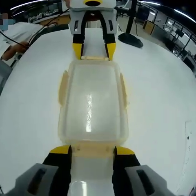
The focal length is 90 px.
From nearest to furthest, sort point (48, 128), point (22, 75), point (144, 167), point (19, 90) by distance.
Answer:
point (144, 167)
point (48, 128)
point (19, 90)
point (22, 75)

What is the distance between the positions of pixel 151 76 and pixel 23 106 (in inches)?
12.57

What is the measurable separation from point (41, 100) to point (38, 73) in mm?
82

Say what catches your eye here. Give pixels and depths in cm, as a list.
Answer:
- container (90,102): 14.2 cm

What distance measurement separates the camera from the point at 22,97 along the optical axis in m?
0.138

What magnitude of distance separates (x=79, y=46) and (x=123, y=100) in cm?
14.5

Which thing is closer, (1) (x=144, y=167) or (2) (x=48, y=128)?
(1) (x=144, y=167)

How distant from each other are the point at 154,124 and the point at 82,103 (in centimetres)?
14.9

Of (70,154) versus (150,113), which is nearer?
(70,154)

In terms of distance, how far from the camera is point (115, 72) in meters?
0.182

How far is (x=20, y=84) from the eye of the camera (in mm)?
153

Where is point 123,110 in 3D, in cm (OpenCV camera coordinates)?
(4.4, 2.2, 14.5)

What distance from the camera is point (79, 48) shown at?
162mm

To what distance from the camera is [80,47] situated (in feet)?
0.527

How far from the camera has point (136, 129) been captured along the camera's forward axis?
0.440 ft

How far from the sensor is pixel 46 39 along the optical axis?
0.264 m

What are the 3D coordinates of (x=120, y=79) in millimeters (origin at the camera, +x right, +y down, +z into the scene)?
(48, -40, 174)

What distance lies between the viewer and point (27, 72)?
6.78 inches
